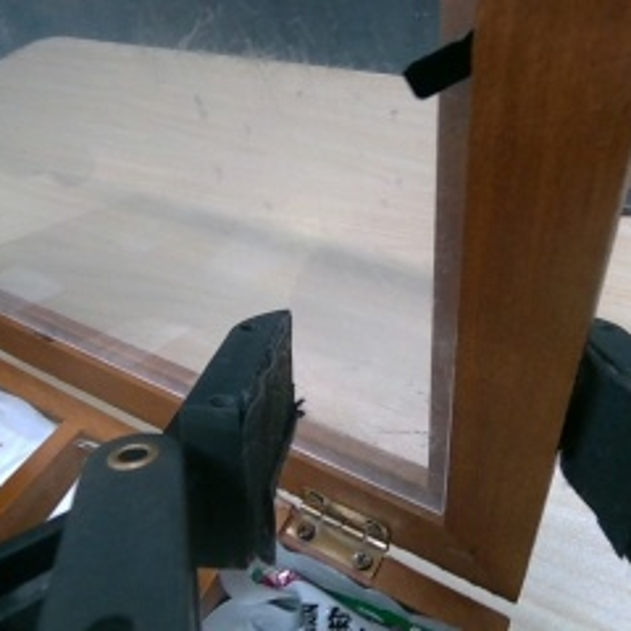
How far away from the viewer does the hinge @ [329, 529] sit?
13.3 centimetres
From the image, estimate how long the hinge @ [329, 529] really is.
2.3 centimetres
